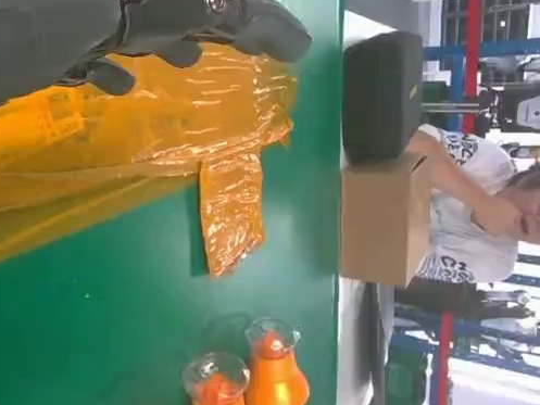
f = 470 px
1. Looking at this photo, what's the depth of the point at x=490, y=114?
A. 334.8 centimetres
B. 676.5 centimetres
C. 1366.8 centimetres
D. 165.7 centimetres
A. 334.8 centimetres
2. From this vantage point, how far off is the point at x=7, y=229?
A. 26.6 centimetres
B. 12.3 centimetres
A. 26.6 centimetres
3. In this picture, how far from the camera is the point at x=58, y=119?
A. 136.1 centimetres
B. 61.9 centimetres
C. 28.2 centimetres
C. 28.2 centimetres
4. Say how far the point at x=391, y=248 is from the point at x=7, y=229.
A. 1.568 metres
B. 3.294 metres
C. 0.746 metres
C. 0.746 metres
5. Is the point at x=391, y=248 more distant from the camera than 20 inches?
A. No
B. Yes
B. Yes
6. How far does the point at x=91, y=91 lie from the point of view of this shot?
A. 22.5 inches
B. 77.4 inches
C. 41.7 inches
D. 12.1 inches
D. 12.1 inches
